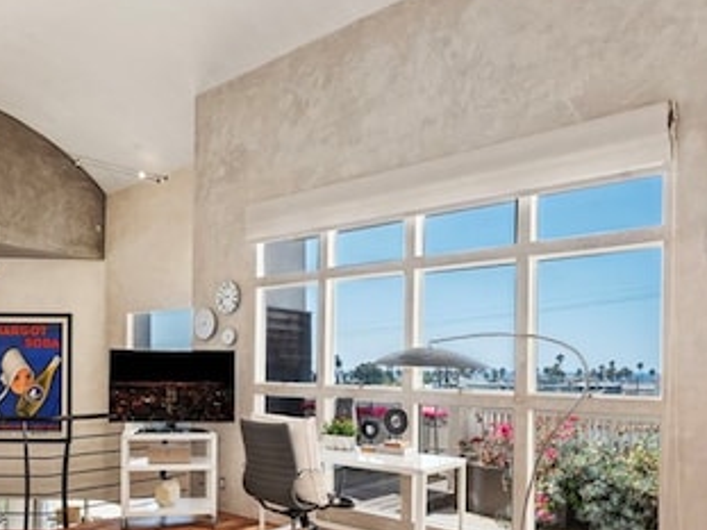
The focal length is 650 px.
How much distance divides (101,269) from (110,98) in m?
2.27

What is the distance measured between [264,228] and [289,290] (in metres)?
0.54

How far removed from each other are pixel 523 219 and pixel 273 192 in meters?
2.02

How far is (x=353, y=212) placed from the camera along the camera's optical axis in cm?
470

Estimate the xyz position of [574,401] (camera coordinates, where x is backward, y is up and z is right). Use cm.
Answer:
(-380, -79, 121)

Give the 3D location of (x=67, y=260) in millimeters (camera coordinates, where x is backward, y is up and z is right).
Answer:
(-7358, 55, -3423)

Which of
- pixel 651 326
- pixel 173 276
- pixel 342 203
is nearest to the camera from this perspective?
pixel 651 326

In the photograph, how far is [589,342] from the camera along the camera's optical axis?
12.6 feet

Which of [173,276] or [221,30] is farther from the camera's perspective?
[173,276]

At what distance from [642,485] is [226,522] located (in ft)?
9.92

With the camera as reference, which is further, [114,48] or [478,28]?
[114,48]

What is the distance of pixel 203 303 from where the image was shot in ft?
18.2

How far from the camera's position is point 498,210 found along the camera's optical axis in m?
4.29

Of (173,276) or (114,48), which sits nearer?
(114,48)

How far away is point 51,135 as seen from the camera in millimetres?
6965

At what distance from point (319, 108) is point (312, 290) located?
1.37m

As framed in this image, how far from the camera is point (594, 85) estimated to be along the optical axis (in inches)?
151

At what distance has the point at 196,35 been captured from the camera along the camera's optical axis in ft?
16.7

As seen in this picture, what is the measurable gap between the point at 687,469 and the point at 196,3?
4146 mm

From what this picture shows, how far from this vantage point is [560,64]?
395cm

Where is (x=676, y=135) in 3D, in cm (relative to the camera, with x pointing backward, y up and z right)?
(-355, 60, 154)

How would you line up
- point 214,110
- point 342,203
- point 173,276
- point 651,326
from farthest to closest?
point 173,276 > point 214,110 > point 342,203 > point 651,326

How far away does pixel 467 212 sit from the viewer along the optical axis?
4425 millimetres
